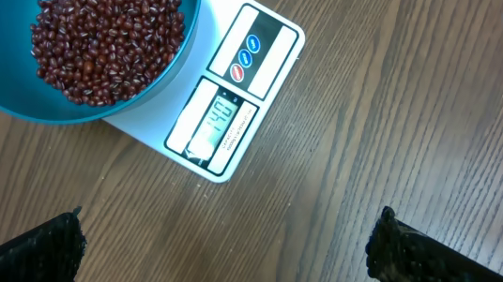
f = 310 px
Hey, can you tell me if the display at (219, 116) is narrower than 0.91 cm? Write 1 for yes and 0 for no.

0

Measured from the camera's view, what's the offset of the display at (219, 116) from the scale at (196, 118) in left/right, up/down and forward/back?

Right by 1.9 cm, up by 0.2 cm and back by 0.0 cm

